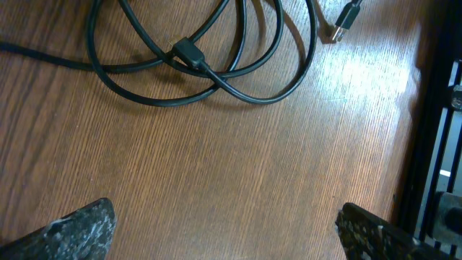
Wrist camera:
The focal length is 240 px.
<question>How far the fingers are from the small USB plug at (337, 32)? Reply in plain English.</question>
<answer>The small USB plug at (337, 32) is 8.1 inches away.</answer>
